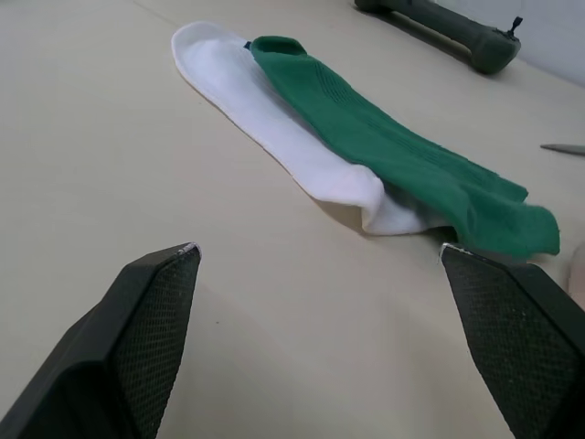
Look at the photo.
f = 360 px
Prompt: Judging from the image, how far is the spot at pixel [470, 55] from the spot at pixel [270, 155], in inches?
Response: Approx. 16.4 in.

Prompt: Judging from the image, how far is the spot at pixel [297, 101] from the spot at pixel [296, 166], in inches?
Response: Approx. 2.0 in.

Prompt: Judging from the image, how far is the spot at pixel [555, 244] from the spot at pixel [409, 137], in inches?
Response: Approx. 4.1 in.

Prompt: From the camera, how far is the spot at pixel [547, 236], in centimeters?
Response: Approx. 19.1 cm.

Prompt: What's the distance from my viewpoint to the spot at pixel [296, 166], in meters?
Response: Approx. 0.192 m.

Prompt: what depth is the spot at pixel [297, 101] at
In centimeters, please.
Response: Approx. 21.9 cm.

